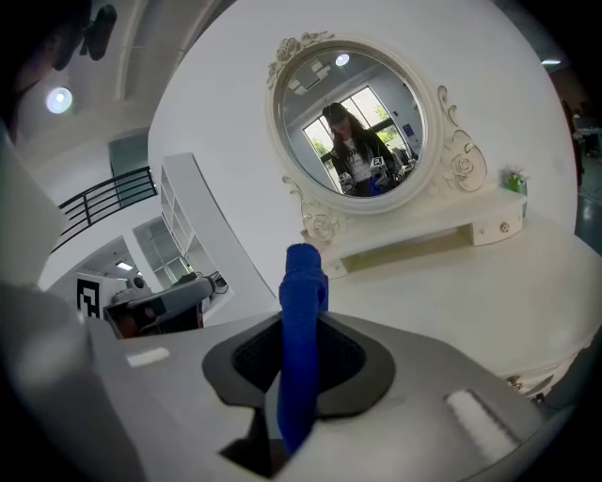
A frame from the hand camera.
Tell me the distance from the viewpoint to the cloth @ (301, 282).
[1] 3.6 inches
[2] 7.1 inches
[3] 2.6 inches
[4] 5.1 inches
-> [1]
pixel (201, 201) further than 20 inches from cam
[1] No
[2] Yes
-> [2]
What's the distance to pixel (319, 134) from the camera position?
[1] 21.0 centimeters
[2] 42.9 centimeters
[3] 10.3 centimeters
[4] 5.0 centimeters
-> [2]
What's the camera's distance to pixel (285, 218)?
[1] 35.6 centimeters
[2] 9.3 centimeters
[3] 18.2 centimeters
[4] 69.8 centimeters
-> [4]
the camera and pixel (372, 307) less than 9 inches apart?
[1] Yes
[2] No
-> [2]
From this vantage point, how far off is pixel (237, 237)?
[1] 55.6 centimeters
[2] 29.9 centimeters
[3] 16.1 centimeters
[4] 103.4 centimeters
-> [4]
